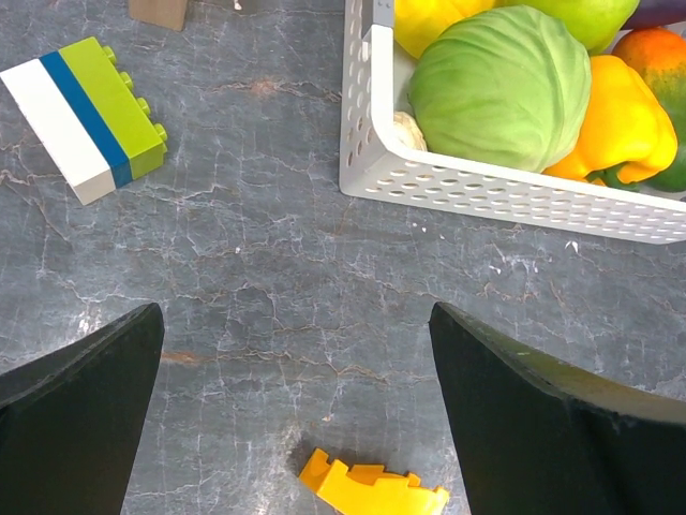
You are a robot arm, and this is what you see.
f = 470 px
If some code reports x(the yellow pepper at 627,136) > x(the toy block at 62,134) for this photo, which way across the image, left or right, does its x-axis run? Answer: right
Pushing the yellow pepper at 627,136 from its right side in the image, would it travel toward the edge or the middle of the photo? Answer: the middle
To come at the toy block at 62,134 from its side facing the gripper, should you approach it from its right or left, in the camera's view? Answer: right
